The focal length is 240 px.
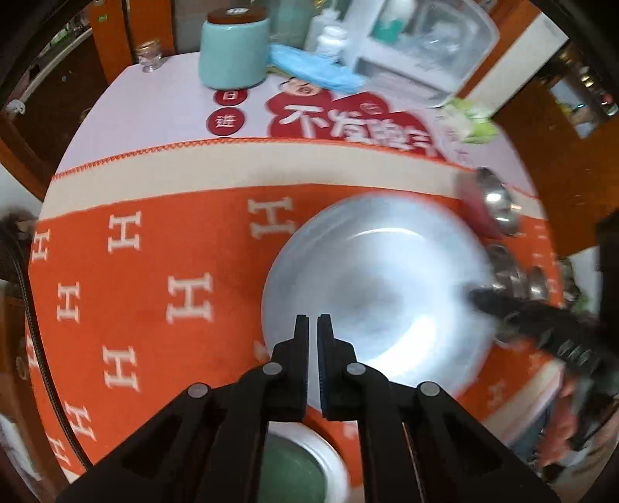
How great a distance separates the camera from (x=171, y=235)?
221 millimetres

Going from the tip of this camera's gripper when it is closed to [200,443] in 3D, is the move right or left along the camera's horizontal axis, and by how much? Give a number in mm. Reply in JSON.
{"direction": "left", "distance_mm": 30}

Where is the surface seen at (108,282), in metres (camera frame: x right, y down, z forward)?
(-0.216, 0.022, 0.190)

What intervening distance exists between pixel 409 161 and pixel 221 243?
0.303m

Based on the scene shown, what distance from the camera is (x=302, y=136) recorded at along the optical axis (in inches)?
11.59

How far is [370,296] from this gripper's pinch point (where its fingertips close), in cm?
4.9

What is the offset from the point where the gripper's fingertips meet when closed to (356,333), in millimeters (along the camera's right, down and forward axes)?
(32, 12, 19)

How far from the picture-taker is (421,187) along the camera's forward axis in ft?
1.044

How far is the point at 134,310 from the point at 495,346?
49.6 centimetres

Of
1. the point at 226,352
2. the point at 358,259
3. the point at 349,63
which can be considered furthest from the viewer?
the point at 349,63

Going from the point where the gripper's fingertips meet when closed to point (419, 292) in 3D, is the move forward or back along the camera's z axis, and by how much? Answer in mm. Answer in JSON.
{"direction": "forward", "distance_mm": 32}

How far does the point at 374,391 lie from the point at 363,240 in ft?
0.348

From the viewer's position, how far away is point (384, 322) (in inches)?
6.13

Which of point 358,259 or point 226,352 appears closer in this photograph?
point 358,259

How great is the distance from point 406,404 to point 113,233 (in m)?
0.302

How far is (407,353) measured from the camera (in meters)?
0.153

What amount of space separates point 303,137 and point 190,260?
0.216 m

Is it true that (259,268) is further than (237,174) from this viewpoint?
No

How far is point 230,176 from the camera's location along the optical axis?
254mm

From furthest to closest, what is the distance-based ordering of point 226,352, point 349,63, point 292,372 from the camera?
point 349,63 > point 226,352 > point 292,372

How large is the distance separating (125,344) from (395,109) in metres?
0.554

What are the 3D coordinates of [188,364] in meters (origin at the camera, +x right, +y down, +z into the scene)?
(-0.114, 0.098, 0.192)

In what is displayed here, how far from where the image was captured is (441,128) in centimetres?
39.5

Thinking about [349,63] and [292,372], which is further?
[349,63]

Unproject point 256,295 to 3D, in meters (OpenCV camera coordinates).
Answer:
(-0.050, 0.033, 0.226)

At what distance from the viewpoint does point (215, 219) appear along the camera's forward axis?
0.236 meters

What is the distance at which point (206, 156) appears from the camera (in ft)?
0.835
